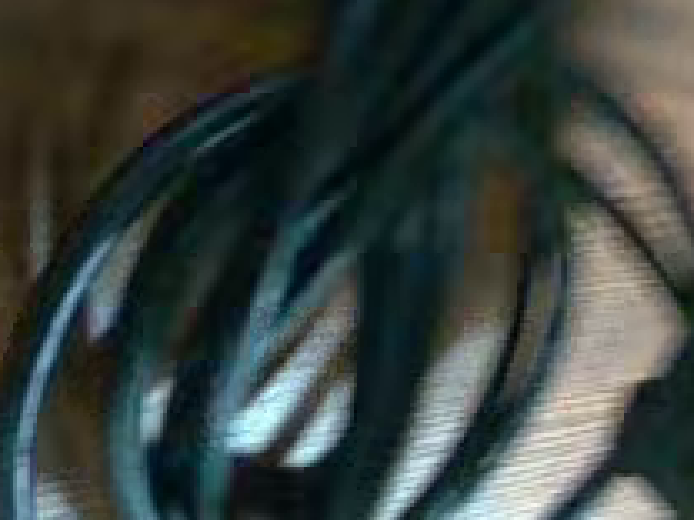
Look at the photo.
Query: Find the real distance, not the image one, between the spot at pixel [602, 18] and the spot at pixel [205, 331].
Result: 11 cm
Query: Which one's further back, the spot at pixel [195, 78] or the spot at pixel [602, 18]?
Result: The spot at pixel [602, 18]
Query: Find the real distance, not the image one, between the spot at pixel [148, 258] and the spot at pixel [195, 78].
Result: 3 cm
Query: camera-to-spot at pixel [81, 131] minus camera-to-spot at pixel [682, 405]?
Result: -7 cm
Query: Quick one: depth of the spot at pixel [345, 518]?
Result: 16 cm
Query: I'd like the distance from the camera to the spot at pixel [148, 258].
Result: 14 cm
